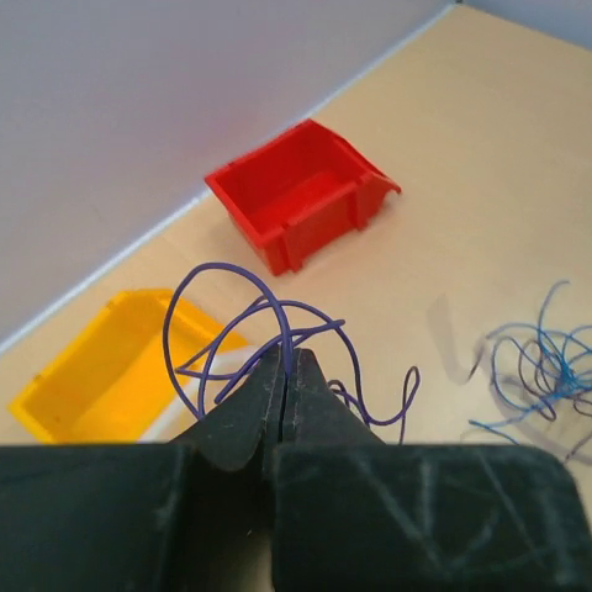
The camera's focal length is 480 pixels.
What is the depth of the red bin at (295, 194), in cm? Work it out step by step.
True span ≈ 12.9 cm
Edges: (274, 139), (336, 237)
Apparent span = √((336 - 274)² + (237 - 139)²) = 116 px
Depth = focal length · true span / apparent span = 480 · 12.9 / 116 = 53.4 cm
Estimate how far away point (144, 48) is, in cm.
46.0
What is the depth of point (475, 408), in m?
0.437
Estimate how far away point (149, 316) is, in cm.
49.1
